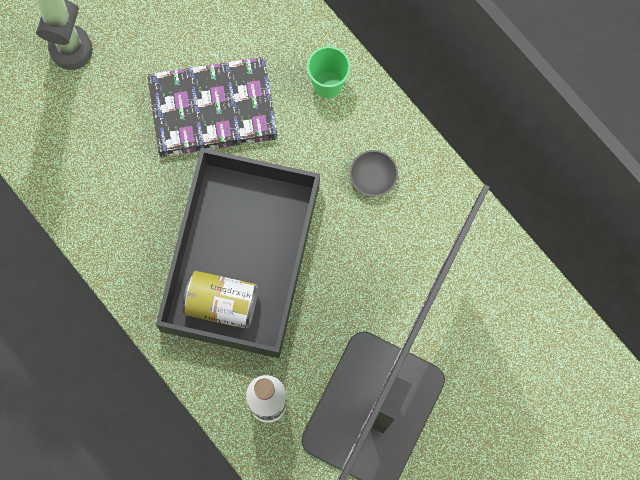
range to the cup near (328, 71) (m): 2.21
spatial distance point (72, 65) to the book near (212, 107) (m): 0.25
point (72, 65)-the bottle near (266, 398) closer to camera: bottle near (266, 398)
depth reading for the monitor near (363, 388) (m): 2.08
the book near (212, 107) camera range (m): 2.16
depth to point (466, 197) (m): 2.17
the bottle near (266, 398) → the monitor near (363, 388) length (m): 0.27
